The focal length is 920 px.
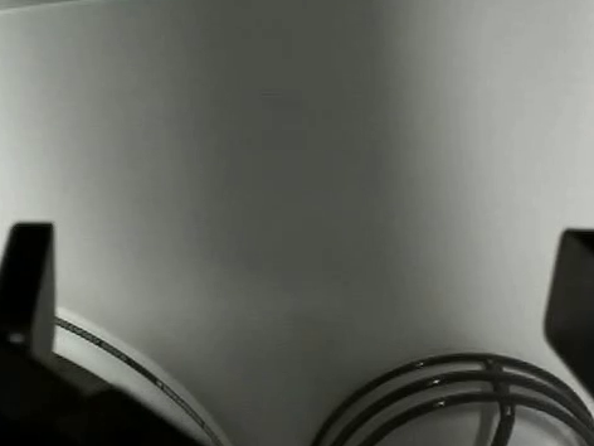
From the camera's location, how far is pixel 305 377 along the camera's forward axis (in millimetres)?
519

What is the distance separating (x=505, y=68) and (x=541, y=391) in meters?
0.183

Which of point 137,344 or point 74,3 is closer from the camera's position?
point 74,3

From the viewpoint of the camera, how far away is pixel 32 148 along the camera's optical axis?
1.439 feet

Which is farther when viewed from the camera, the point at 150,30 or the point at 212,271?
the point at 212,271

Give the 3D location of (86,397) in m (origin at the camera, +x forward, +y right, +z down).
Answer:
(0.097, -0.022, 0.019)

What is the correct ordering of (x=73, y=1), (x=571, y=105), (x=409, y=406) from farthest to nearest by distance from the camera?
(x=409, y=406), (x=571, y=105), (x=73, y=1)

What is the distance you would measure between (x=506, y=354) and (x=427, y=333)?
0.153ft

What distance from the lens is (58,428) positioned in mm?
91

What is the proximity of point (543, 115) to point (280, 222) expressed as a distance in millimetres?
138

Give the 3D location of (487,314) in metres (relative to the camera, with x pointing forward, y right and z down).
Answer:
(0.522, 0.098, 0.048)

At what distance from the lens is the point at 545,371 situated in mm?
542

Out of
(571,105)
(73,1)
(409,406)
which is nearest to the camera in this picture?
(73,1)

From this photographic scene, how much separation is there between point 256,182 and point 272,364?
10.7 cm

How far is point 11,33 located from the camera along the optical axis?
16.34 inches

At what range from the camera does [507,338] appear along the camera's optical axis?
0.530 m

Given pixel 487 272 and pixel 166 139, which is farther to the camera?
pixel 487 272

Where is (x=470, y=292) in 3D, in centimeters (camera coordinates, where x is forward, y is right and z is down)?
(51.4, 8.8, 3.6)

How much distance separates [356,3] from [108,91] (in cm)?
12.4

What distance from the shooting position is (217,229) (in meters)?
0.473

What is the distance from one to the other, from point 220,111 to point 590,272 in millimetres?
308

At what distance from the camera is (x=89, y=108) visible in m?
0.437

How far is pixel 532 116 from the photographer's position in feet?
1.567
